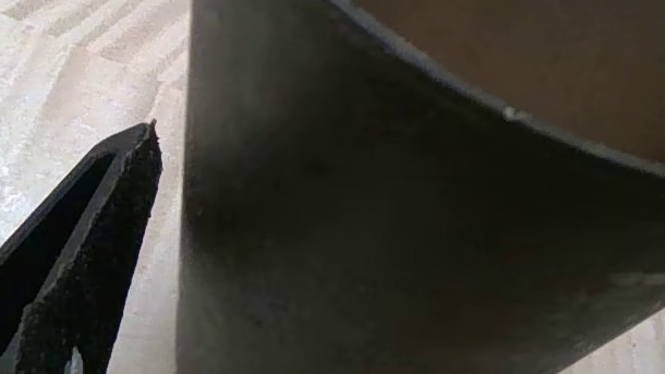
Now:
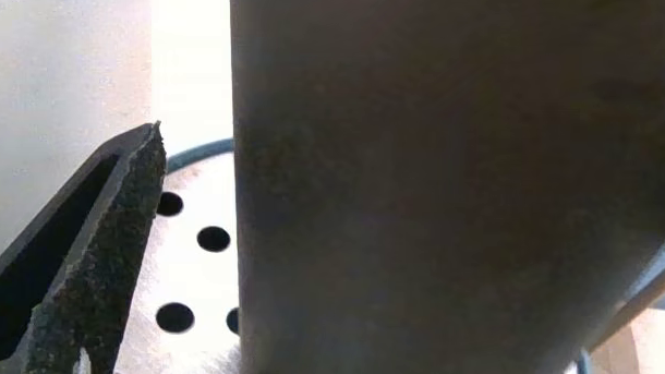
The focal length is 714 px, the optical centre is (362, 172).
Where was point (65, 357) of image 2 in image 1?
on the gripper
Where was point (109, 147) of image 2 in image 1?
on the gripper
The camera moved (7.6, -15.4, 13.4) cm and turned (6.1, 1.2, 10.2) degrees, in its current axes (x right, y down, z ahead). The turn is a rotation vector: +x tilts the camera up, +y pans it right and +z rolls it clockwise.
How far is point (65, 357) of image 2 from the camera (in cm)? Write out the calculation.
Same point in image 1: it moves with the camera, so can't triangulate
Depth by eye ≈ 8.8 cm
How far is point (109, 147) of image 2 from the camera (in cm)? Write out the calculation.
Same point in image 1: it moves with the camera, so can't triangulate
Depth by eye ≈ 12.5 cm
